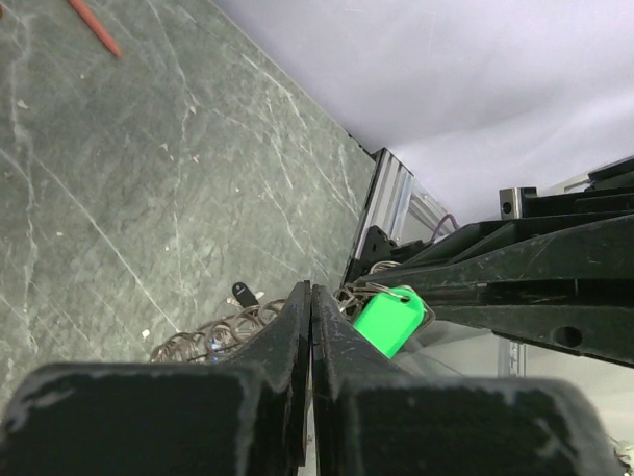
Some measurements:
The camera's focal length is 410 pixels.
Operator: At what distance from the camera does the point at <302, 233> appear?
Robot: 61.5 centimeters.
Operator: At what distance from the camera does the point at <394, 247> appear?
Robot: 72.3 centimeters.
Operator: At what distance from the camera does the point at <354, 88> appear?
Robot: 73.7 centimeters.
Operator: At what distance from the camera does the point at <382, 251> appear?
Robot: 70.5 centimeters.
